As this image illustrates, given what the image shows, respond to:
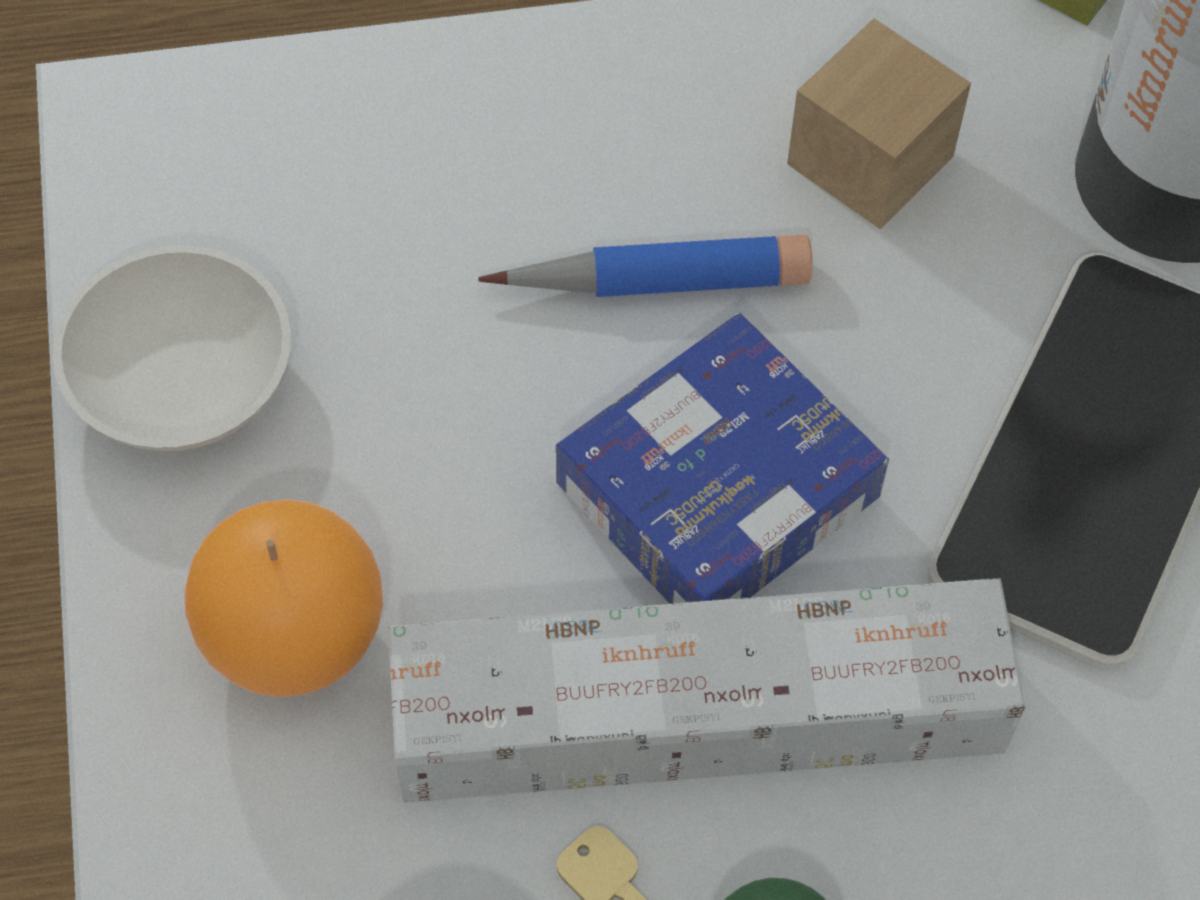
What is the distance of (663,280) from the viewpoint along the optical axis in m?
0.825

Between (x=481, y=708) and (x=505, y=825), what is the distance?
4.7 cm

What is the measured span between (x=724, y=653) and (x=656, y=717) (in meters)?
0.031

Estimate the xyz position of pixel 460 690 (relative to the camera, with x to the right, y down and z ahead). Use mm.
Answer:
(-43, 75, 718)

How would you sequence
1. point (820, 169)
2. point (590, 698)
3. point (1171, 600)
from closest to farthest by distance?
point (590, 698)
point (1171, 600)
point (820, 169)

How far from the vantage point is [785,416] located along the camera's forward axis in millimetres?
780

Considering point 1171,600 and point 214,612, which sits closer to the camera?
point 214,612

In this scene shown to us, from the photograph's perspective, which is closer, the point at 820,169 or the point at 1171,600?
the point at 1171,600

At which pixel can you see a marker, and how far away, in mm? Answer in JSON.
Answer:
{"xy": [671, 267], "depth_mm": 823}

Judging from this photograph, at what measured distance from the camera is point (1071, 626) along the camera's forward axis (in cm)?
76.6

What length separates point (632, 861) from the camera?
2.395ft

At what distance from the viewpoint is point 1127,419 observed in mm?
804

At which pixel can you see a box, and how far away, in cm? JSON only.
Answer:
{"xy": [702, 689], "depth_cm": 71.9}

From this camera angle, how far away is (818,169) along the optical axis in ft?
2.799

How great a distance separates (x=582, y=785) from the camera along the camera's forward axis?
74.3 centimetres

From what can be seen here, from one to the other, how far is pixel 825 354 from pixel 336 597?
8.25 inches

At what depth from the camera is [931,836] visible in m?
0.739

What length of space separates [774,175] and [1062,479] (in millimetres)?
163

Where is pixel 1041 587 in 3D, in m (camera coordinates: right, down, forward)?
(0.148, 0.046, 0.773)
